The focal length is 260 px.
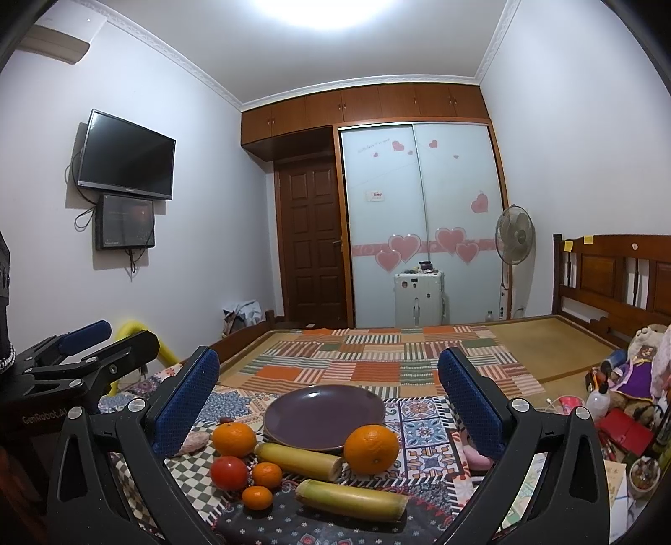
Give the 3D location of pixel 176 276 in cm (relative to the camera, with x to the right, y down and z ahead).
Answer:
(-103.4, -1.0, 156.7)

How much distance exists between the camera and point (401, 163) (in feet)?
6.911

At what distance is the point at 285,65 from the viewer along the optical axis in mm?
1730

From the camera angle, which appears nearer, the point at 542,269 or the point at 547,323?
the point at 547,323

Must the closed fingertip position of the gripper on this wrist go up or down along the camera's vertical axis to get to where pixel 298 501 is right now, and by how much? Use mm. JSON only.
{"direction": "down", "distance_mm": 199}

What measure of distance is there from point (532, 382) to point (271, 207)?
9.991 feet

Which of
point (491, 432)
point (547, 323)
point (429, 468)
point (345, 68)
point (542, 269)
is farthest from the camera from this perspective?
point (345, 68)

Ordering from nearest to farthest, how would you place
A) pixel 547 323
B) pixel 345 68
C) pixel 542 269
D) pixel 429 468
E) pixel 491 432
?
1. pixel 491 432
2. pixel 429 468
3. pixel 547 323
4. pixel 542 269
5. pixel 345 68

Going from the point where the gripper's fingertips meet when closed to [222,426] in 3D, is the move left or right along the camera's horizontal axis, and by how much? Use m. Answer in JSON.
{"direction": "left", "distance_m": 0.149}

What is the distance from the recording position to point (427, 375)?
849 mm

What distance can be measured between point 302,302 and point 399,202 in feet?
5.287

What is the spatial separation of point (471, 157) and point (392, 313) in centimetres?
162.7

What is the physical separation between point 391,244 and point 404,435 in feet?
6.585

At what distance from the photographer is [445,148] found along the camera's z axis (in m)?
1.973

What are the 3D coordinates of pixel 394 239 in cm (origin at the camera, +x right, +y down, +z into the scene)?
(58.4, -34.2, 219.6)

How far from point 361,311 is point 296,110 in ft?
6.860

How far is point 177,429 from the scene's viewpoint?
0.229 ft

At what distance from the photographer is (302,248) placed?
9.858 feet

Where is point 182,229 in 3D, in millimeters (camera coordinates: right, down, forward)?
(-1040, -351, 1633)

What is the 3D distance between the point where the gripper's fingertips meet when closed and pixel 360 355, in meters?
1.039

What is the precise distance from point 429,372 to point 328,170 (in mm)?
2570

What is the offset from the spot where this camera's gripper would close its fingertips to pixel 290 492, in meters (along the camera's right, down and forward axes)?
(-0.045, 0.216, 0.096)

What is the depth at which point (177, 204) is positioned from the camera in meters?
1.570

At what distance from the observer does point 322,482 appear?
21.2 cm

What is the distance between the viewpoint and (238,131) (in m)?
2.346

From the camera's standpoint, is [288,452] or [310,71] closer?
[288,452]

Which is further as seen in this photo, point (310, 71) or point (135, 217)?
point (310, 71)
